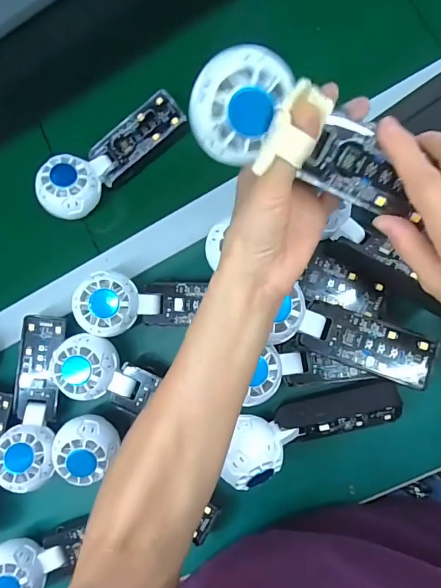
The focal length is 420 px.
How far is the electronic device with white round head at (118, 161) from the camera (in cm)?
42.4
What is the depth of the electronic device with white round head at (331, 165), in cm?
26.1
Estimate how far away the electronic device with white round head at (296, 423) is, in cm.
37.1
